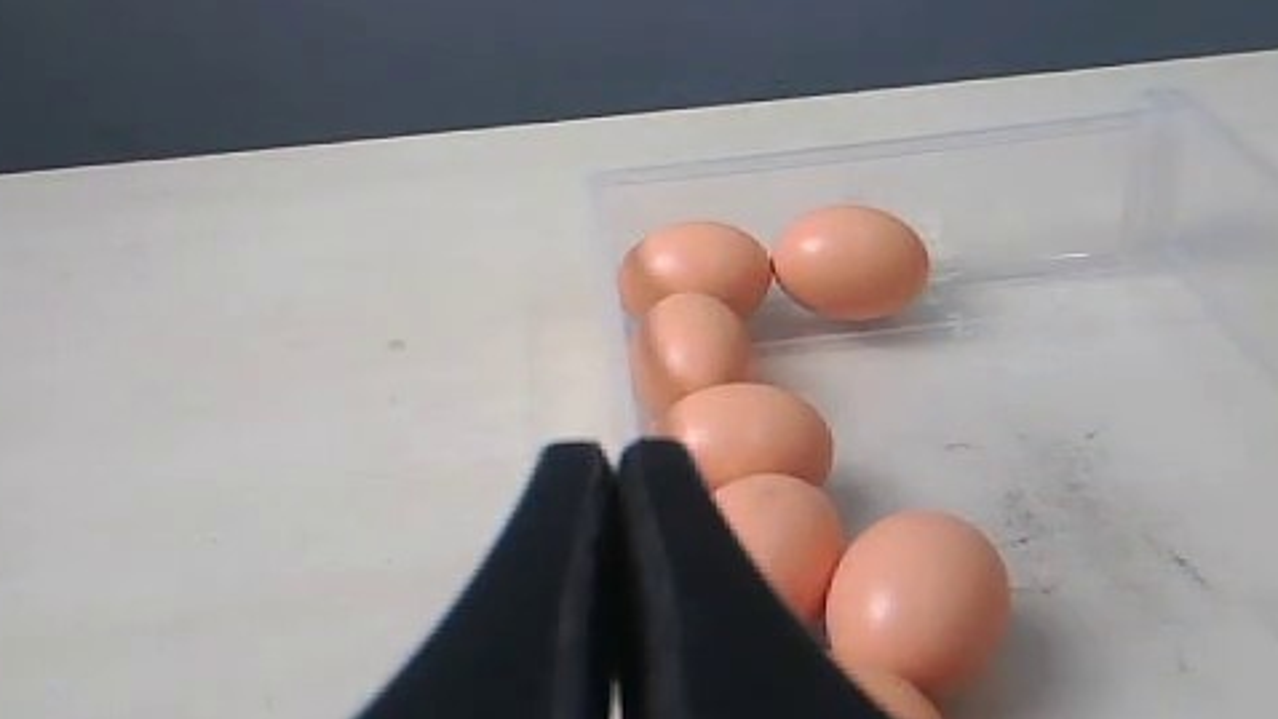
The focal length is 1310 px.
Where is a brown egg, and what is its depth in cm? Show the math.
Position in the image: (918, 600)
Edge pixels: (836, 575), (1006, 622)
Apparent span = sqrt((1006 - 836)^2 + (622 - 575)^2) = 176 px
True span: about 4.3 cm
Distance = focal length * true span / apparent span = 1310 * 4.3 / 176 = 32.0 cm
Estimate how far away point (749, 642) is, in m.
0.082
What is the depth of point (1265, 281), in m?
0.458
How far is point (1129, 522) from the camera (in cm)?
40.3
